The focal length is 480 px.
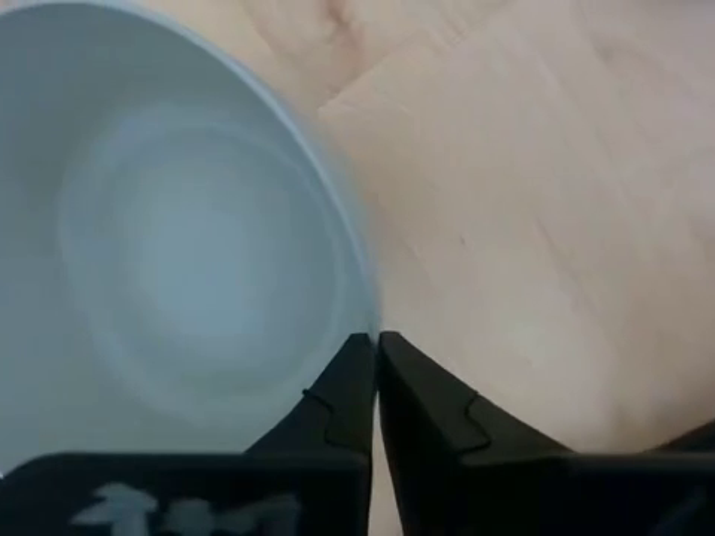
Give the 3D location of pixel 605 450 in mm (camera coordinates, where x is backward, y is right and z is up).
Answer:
(-223, 111, -82)

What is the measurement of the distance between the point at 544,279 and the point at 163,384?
16.0 cm

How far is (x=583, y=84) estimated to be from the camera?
7.08 inches

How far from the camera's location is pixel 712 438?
20.9 centimetres

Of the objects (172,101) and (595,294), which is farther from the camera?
(595,294)

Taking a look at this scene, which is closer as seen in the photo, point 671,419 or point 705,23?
point 705,23

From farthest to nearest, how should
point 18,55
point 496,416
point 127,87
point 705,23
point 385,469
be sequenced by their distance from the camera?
point 385,469 → point 705,23 → point 127,87 → point 18,55 → point 496,416

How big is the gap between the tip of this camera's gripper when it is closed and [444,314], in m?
0.10

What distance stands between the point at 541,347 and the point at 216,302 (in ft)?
0.45

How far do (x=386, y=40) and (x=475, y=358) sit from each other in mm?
133

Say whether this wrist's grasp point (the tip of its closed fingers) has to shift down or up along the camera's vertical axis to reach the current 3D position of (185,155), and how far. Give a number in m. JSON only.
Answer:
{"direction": "up", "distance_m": 0.060}

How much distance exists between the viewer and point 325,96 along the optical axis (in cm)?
18.2

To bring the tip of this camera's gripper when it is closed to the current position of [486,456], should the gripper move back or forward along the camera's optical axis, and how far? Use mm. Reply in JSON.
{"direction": "back", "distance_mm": 52}

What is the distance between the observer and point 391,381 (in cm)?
8.6

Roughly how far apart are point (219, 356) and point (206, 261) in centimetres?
3.9

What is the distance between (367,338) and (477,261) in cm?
11.0

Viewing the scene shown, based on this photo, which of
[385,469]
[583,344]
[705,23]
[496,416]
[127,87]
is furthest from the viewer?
[385,469]

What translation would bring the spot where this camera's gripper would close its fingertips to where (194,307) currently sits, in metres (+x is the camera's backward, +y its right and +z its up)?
(-0.081, -0.069, 0.003)

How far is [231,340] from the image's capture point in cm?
19.0

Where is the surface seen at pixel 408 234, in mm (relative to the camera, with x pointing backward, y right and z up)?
(-197, 20, 13)

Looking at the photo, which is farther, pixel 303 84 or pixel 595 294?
pixel 595 294

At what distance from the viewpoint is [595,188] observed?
0.624ft

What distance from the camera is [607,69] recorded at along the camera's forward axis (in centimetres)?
17.8

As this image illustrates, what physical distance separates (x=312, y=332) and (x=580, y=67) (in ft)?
0.45

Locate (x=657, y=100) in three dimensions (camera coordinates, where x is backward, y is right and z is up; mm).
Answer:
(-181, 108, 61)

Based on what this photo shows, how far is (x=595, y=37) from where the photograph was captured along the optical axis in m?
0.17

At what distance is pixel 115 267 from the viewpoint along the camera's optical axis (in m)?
0.19
